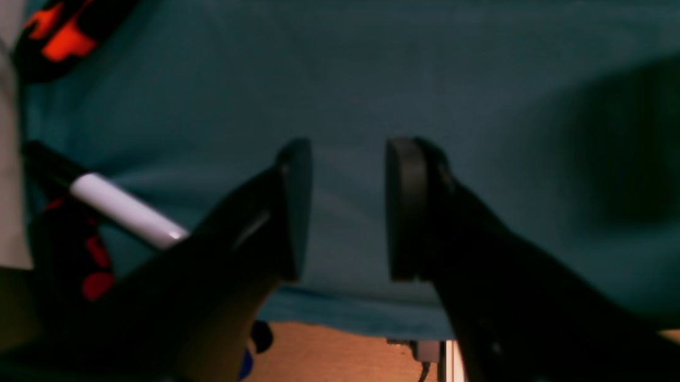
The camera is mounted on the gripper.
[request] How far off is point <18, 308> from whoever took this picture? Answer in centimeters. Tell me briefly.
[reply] Point <18, 308> has a depth from the camera of 23.6 cm.
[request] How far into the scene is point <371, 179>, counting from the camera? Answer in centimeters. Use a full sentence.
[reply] The estimated depth of point <371, 179> from the camera is 19.0 cm.
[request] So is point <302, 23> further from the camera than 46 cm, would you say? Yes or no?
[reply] No
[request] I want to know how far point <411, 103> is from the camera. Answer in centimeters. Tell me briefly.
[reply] The photo places point <411, 103> at a depth of 18.6 cm.
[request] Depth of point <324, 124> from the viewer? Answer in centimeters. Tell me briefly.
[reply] The distance between the lens and point <324, 124> is 19.5 cm.
